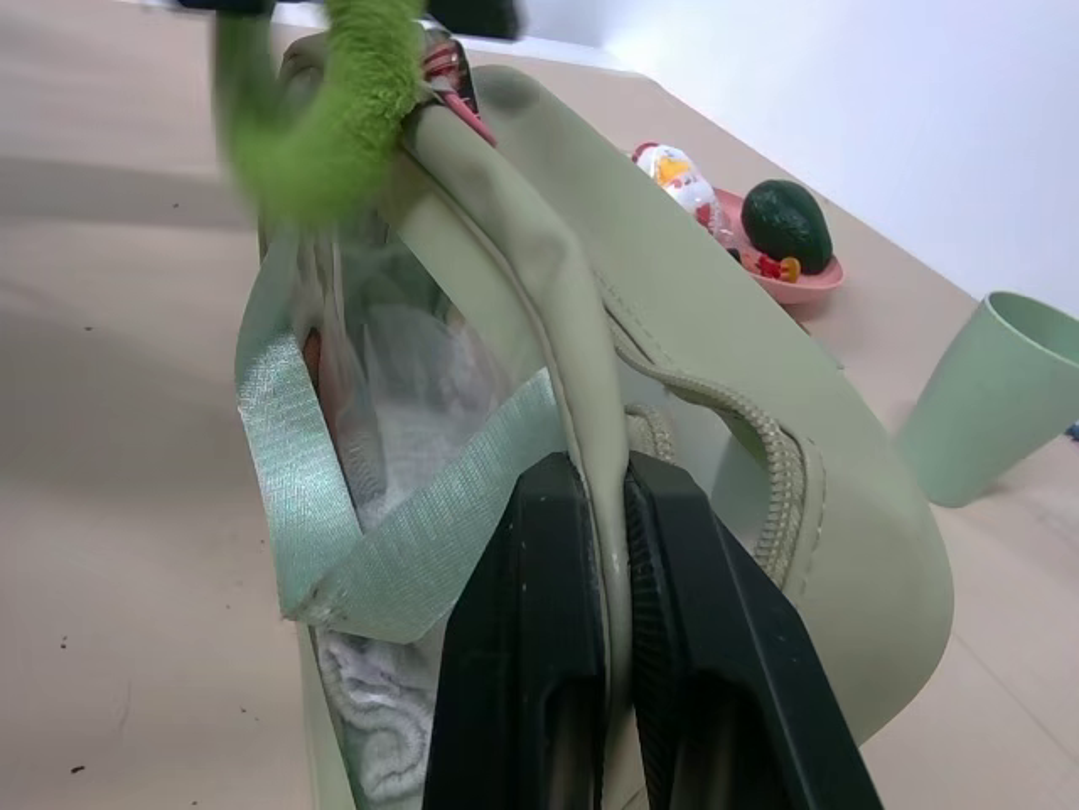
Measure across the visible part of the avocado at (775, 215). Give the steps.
True span: about 7.9 cm
Endpoints: (744, 200), (832, 244)
Apparent span = sqrt((832 - 744)^2 + (244 - 200)^2) = 98 px
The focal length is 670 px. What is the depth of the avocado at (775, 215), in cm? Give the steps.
Depth = focal length * true span / apparent span = 670 * 7.9 / 98 = 54.0 cm
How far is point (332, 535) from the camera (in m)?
0.150
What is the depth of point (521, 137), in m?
0.160
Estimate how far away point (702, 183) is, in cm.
51.7
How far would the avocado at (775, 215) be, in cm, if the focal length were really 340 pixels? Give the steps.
Depth = focal length * true span / apparent span = 340 * 7.9 / 98 = 27.4 cm
